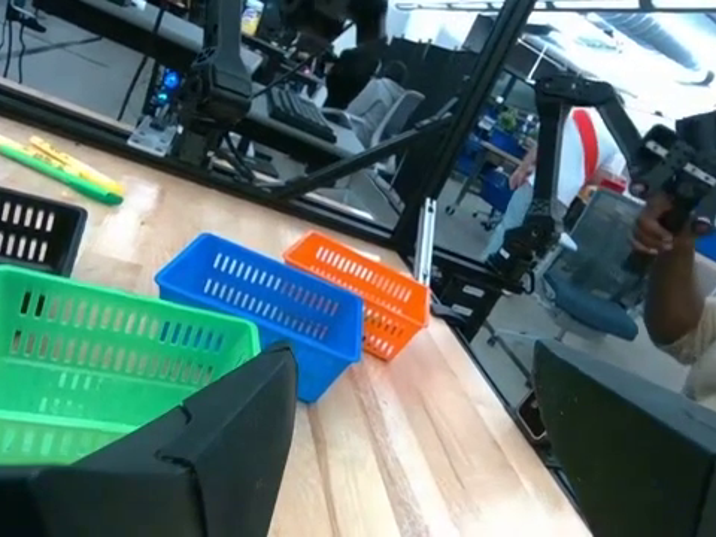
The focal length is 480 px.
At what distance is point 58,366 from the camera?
0.295 m

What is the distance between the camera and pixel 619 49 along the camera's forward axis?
3664mm

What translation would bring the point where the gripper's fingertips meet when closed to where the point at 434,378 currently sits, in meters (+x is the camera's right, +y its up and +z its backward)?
(0.066, -0.091, -0.380)

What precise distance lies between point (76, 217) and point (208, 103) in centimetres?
32.6

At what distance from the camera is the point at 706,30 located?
3402 mm

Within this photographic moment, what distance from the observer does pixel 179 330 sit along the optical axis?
30.3 cm

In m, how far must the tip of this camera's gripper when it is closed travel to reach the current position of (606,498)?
0.046

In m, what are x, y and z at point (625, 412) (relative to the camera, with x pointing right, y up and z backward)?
(0.042, -0.022, -0.073)

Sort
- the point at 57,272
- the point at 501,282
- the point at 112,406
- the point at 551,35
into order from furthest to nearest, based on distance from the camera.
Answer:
the point at 551,35
the point at 501,282
the point at 57,272
the point at 112,406

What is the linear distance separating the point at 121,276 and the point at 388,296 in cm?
28.0

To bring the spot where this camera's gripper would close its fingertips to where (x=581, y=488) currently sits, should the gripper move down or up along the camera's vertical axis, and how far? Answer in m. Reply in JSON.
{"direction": "down", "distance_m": 0.021}

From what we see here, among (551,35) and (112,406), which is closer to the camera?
(112,406)

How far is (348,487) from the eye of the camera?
1.010ft

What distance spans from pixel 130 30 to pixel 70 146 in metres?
0.594

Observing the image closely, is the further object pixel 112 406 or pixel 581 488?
pixel 112 406

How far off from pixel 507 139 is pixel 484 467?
337.7 centimetres

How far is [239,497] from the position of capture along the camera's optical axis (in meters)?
0.072

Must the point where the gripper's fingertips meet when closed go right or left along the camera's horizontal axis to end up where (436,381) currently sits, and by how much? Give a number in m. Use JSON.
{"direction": "right", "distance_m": 0.067}

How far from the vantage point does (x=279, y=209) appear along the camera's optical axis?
2.540 feet

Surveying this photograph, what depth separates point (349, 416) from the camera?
14.70 inches

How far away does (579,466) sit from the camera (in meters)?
0.088

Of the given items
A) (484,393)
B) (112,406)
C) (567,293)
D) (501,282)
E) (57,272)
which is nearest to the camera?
(112,406)

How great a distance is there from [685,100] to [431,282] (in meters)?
4.007

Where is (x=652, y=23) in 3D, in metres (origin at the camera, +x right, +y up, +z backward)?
(2.169, 1.807, -3.488)

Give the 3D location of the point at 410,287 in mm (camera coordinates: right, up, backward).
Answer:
(62, -22, -564)

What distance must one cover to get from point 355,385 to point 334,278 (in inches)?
6.60

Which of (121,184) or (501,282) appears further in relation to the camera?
(501,282)
